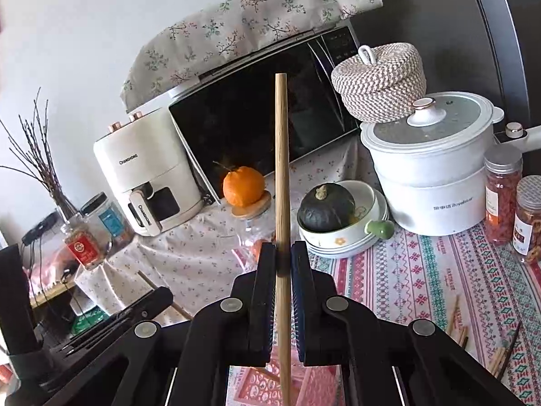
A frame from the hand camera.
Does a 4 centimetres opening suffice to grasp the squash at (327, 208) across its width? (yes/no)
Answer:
No
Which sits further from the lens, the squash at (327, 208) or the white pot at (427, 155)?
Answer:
the squash
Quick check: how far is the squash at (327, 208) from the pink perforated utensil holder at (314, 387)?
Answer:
Best guess: 28.9 centimetres.
